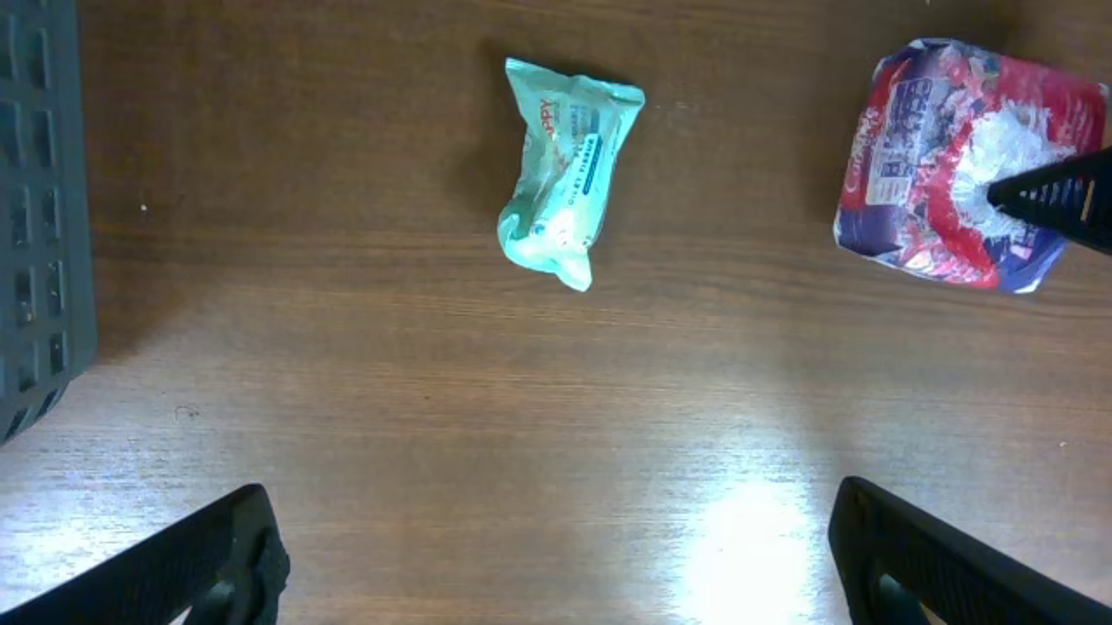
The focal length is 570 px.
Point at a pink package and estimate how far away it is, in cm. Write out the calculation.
Pixel: (975, 115)
Opposite edges: (934, 280), (1003, 56)
Size in pixels = √((1003 − 934)² + (280 − 56)²) = 234 px
True size ≈ 13.2 cm
Distance from the camera = focal length × true size / size in pixels = 570 × 13.2 / 234 = 32.2 cm
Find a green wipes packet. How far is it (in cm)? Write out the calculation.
Pixel: (581, 110)
Opposite edges: (532, 267), (576, 78)
Size in pixels = √((576 − 532)² + (267 − 78)²) = 194 px
True size ≈ 11.1 cm
Distance from the camera = focal length × true size / size in pixels = 570 × 11.1 / 194 = 32.6 cm
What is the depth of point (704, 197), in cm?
37.1
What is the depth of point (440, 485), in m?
0.382
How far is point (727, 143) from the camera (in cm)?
36.6
